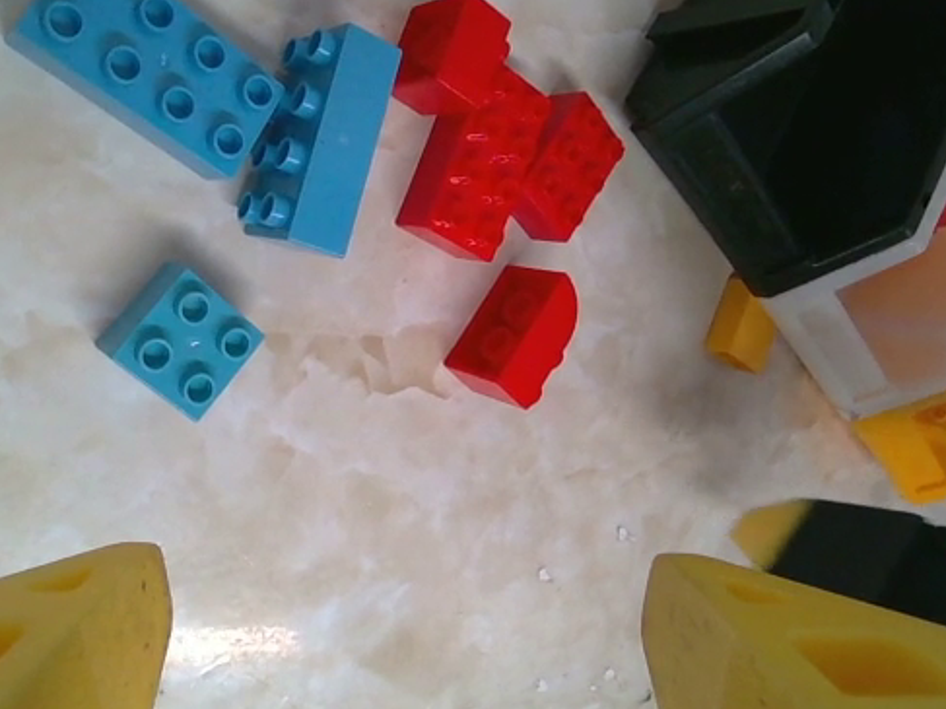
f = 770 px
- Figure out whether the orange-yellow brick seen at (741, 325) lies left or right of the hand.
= right
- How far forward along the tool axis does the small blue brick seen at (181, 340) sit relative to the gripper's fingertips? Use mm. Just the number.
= 115
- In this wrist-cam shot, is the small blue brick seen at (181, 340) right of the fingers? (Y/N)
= N
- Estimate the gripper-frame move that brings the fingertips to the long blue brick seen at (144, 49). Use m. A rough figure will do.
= left 0.07 / up 0.05 / forward 0.13
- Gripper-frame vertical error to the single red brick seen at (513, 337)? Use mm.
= down 57
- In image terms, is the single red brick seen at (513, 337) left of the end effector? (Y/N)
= N
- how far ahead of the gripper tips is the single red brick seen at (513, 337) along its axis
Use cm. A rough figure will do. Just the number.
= 17
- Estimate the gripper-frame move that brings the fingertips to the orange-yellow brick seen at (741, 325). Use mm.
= right 159 / down 96 / forward 256
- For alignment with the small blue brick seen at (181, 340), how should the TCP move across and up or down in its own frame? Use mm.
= left 62 / down 28
